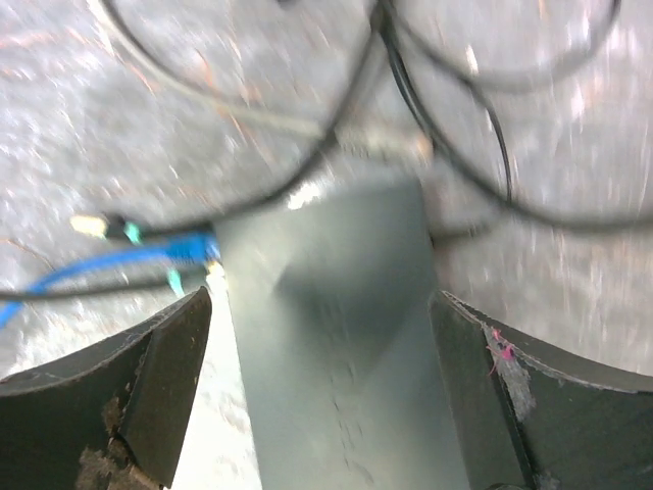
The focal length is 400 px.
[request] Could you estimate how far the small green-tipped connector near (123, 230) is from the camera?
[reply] 0.227 m
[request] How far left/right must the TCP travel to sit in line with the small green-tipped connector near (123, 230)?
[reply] 0.112 m to the left
